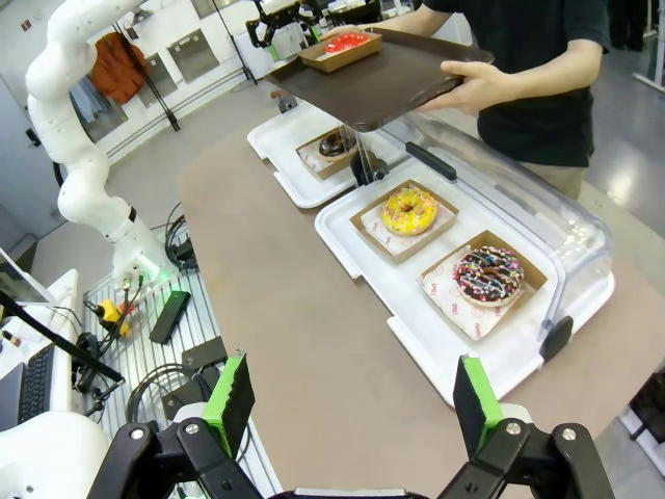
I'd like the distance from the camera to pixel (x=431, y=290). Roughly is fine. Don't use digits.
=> Twenty-one inches.
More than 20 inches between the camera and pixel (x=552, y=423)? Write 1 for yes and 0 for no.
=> 0
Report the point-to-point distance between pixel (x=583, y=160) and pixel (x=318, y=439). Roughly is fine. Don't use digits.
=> Thirty inches.
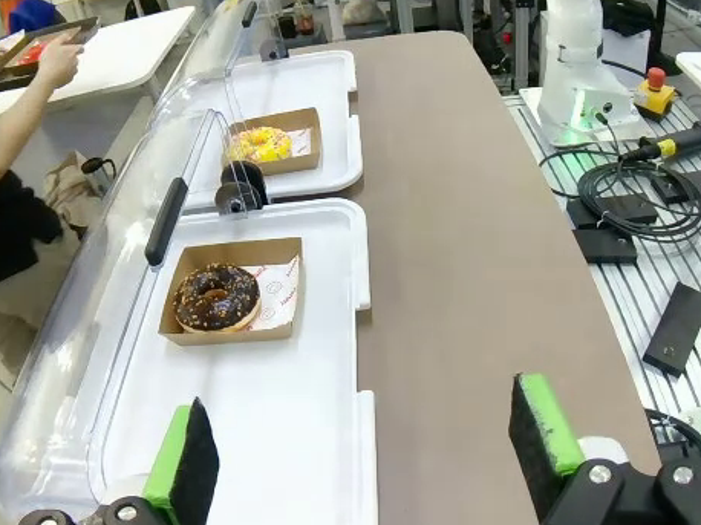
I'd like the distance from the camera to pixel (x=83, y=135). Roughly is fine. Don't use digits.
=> One hundred seven inches.
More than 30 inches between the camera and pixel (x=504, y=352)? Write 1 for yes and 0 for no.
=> 0
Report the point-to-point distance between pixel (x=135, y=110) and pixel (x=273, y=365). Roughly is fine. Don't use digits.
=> One hundred six inches.
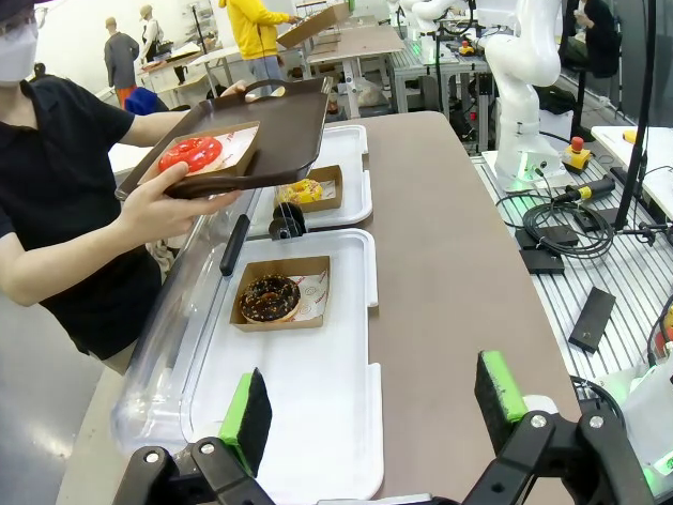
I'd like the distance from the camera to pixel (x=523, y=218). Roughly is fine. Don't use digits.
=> Thirty-four inches.
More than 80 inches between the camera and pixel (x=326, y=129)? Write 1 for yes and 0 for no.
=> 0
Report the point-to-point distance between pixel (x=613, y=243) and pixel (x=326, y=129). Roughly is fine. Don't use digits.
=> Thirty-two inches.
